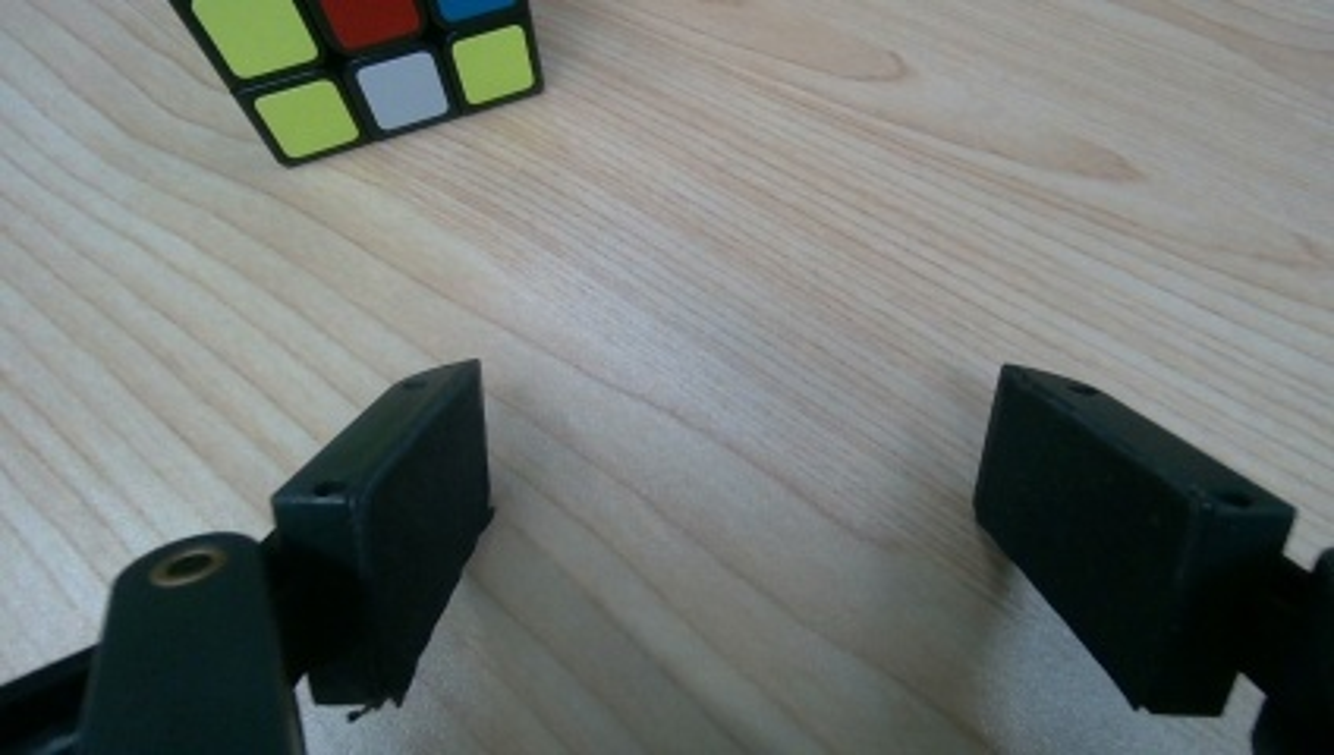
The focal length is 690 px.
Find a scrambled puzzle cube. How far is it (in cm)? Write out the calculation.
Location: (344, 70)
Edge pixels: (228, 83), (539, 83)
Apparent span = 539 - 228 = 311 px
Actual span ≈ 5.6 cm
Distance = focal length × actual span / apparent span = 690 × 5.6 / 311 = 12.4 cm
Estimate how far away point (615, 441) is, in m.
0.108
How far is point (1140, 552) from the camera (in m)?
0.064
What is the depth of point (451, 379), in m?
0.079
